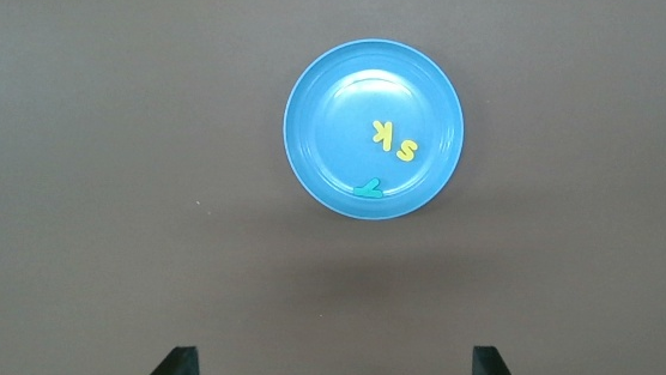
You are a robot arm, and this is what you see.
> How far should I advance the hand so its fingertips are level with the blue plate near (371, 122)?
14.5 inches
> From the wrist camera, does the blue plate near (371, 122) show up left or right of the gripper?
Right
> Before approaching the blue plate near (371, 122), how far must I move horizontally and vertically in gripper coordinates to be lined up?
Right: 0.6 inches / up: 3.8 inches
